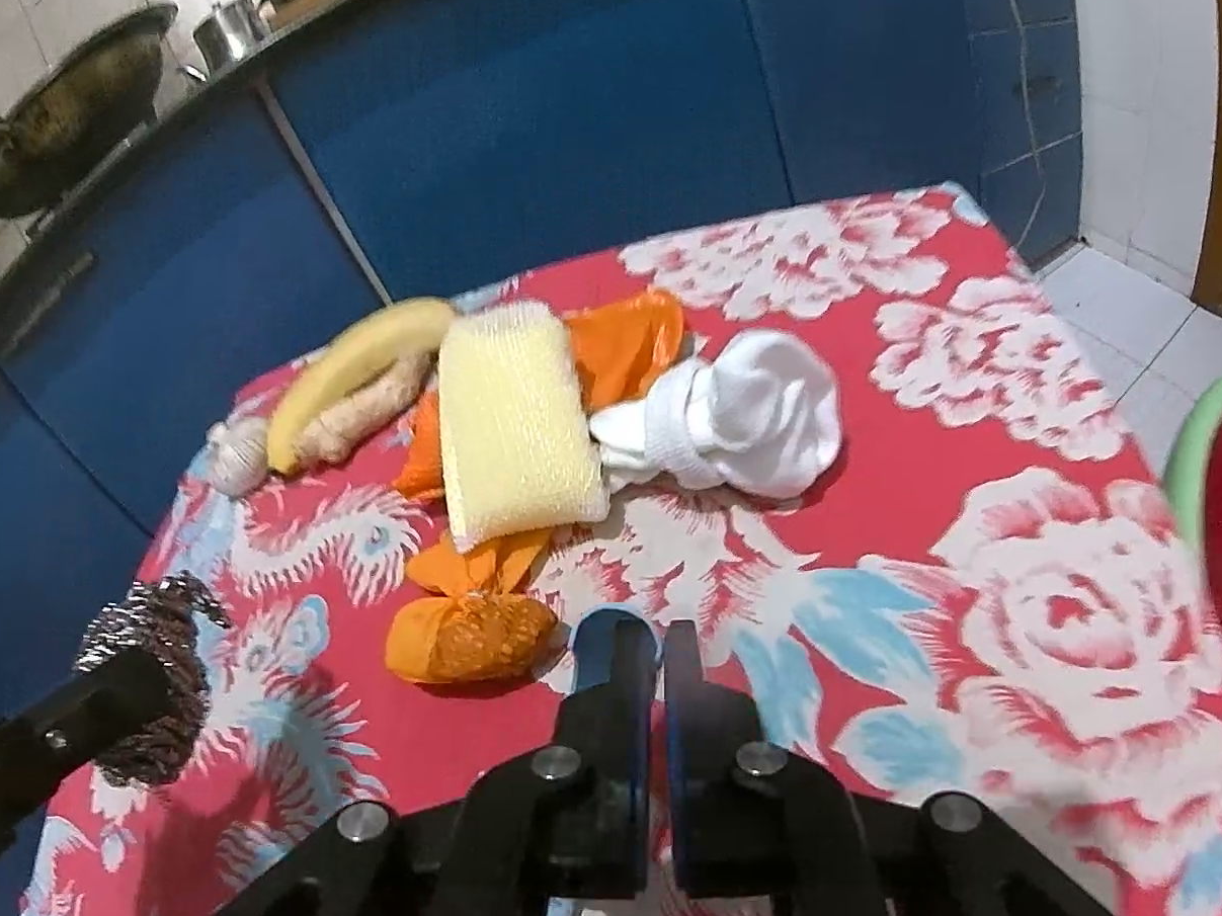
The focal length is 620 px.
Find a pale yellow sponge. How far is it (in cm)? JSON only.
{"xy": [520, 464], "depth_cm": 20.2}
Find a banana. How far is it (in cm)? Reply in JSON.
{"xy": [408, 327], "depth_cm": 33.2}
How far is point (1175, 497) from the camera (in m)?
0.161
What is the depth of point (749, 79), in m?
0.573
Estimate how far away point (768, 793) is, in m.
0.074
